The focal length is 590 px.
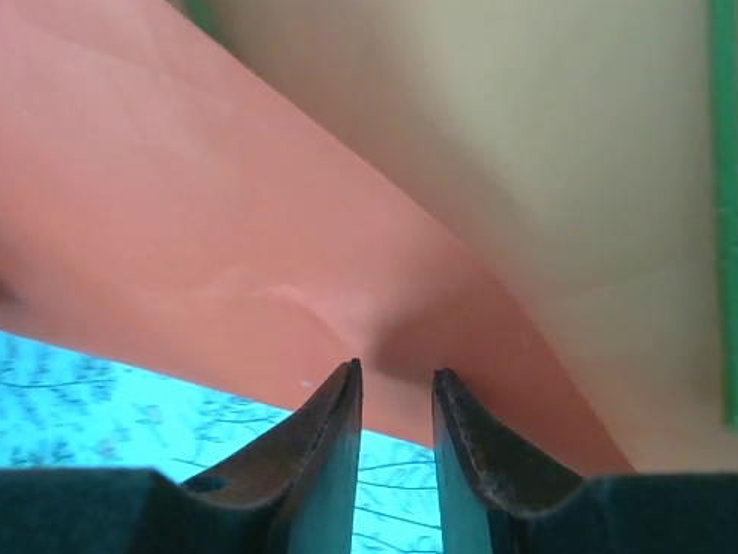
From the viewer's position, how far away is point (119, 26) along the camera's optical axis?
17.1 centimetres

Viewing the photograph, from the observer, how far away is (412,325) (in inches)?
6.20

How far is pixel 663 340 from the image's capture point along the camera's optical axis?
0.126 meters

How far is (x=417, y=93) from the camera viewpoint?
145 mm

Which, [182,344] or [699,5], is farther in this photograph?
[182,344]

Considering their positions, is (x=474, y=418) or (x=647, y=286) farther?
(x=647, y=286)

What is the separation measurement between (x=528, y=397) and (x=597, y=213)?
5.0 cm

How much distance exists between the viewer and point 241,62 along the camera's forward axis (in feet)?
0.561

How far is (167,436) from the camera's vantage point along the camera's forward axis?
22.9cm

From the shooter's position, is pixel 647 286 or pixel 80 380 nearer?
pixel 647 286

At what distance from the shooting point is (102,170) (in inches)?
7.55

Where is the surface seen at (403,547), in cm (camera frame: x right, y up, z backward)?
(1.1, -8.3, -17.8)

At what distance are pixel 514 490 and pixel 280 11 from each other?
0.139 meters

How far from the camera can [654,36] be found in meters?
0.116

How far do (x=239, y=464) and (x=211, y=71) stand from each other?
12.2cm

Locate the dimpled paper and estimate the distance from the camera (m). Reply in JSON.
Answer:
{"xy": [145, 203], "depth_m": 0.190}

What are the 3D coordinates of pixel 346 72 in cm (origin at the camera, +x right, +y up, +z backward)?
(-0.6, 5.2, -15.5)

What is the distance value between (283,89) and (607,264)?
0.322 ft
